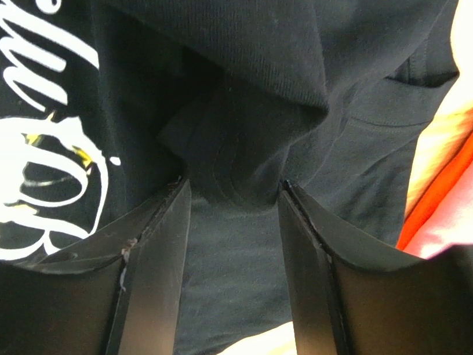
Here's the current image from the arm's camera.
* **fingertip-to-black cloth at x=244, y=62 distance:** 0.057 m.
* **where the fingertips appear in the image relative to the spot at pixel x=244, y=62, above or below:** Below.
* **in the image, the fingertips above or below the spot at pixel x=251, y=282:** Above.
